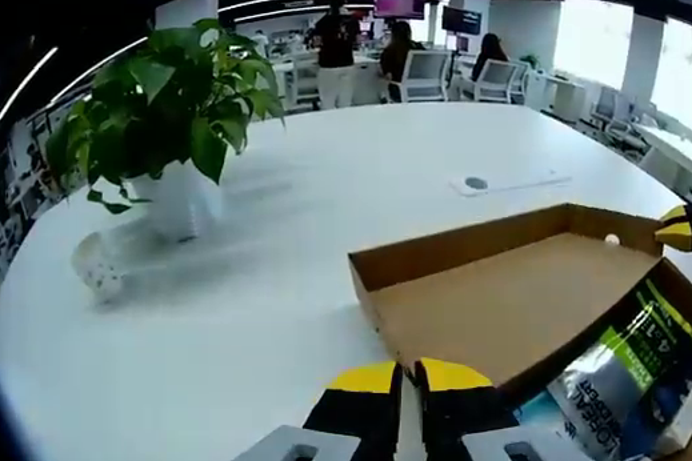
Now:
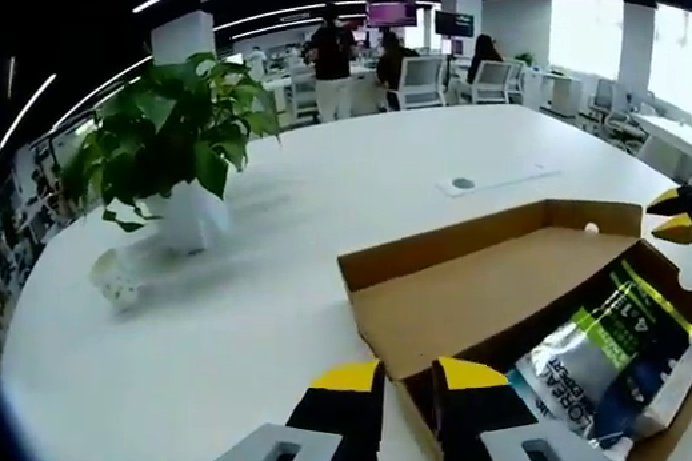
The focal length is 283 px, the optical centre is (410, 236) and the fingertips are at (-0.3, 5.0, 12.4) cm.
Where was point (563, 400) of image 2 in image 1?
[592, 423]
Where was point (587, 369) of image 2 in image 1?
[615, 391]
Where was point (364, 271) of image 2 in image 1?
[379, 269]
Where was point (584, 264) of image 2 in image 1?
[613, 281]
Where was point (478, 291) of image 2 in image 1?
[499, 298]
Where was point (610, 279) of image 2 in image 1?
[636, 298]
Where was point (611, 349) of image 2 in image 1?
[637, 371]
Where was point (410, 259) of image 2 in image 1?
[426, 259]
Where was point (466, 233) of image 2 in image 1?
[485, 235]
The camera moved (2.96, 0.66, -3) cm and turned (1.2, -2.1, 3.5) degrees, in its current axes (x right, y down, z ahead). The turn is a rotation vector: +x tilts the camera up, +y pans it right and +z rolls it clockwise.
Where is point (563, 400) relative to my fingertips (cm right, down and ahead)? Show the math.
Match in image 1: (592, 423)
Lens distortion: too large to triangulate
Depth ≈ 16.0 cm
Right of the camera ≈ 11.3 cm
Down from the camera ≈ 12.2 cm
Offset = (right, down, depth) − fingertips = (11.3, 12.2, 16.0) − (-0.3, 5.0, 12.4) = (11.6, 7.2, 3.6) cm
Between the fingers? no
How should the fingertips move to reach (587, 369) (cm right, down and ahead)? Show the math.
Match in image 1: (615, 391)
Lens distortion: too large to triangulate
Depth ≈ 16.9 cm
Right of the camera ≈ 13.7 cm
Down from the camera ≈ 10.4 cm
Offset = (right, down, depth) − fingertips = (13.7, 10.4, 16.9) − (-0.3, 5.0, 12.4) = (14.0, 5.4, 4.5) cm
Between the fingers? no
